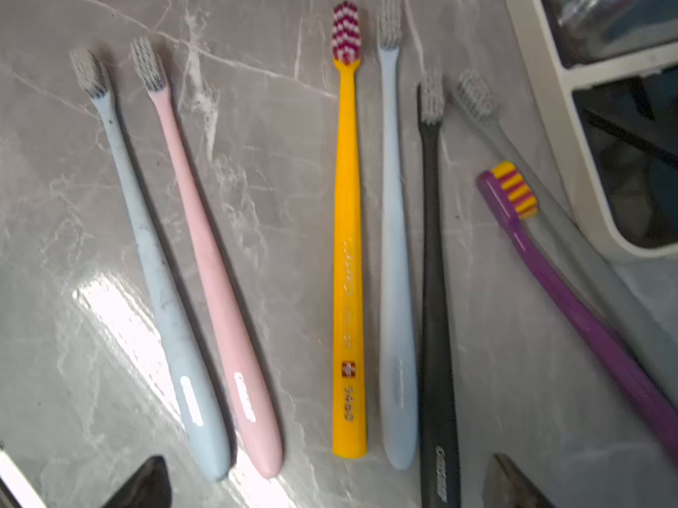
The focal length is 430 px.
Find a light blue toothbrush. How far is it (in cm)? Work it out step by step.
Pixel: (186, 365)
Opposite edges: (86, 51), (221, 478)
Apparent size = √((221 - 86)² + (478 - 51)²) = 448 px
True size ≈ 18.0 cm
Depth = focal length · true size / apparent size = 430 · 18.0 / 448 = 17.3 cm
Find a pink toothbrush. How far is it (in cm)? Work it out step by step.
Pixel: (241, 368)
Opposite edges: (150, 42), (271, 478)
Apparent size = √((271 - 150)² + (478 - 42)²) = 452 px
True size ≈ 18.0 cm
Depth = focal length · true size / apparent size = 430 · 18.0 / 452 = 17.1 cm
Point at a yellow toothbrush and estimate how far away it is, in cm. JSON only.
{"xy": [346, 28], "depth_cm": 18.1}
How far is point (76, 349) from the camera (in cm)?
18.7
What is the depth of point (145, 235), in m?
0.186
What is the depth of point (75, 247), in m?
0.193
